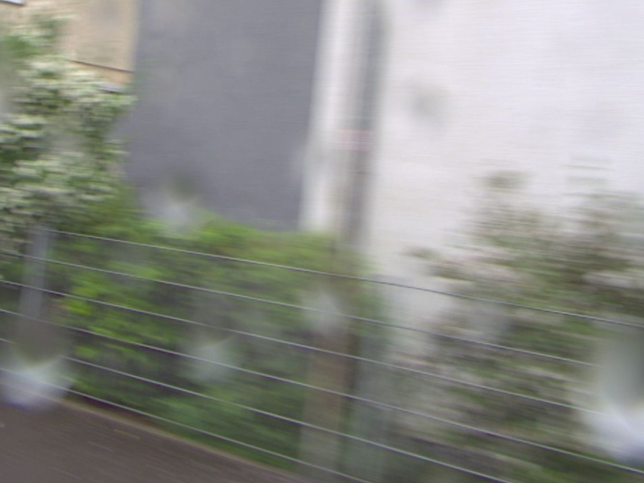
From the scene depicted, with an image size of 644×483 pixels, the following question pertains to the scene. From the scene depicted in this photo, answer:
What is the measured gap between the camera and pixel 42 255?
4.82 m

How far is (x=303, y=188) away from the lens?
243 inches

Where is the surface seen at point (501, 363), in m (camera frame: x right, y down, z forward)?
(0.89, 0.59, 3.76)

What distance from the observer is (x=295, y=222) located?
6213mm

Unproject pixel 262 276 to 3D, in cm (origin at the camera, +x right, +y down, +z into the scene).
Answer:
(-37, 21, 442)

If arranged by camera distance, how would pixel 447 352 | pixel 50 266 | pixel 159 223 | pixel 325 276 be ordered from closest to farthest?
pixel 447 352, pixel 325 276, pixel 50 266, pixel 159 223

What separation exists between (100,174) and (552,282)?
372 centimetres

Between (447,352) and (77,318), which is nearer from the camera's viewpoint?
(447,352)

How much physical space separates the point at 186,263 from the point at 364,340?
1198mm

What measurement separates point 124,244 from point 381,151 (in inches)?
88.1

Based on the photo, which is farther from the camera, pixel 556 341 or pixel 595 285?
pixel 595 285

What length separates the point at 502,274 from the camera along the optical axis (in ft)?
12.8

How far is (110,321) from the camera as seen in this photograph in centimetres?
461

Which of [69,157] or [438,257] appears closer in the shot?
[69,157]

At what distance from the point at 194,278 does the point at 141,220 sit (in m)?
1.48

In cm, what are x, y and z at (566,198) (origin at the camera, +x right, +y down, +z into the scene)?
(173, -30, 538)

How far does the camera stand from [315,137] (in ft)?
20.3

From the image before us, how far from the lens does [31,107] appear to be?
4.74 metres

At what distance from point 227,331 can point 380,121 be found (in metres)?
2.24

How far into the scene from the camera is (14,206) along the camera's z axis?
15.6 ft

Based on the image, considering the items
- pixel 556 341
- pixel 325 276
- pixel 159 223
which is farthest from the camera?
pixel 159 223

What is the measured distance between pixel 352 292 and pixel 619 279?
4.32 feet

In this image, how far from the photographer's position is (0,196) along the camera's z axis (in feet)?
16.0
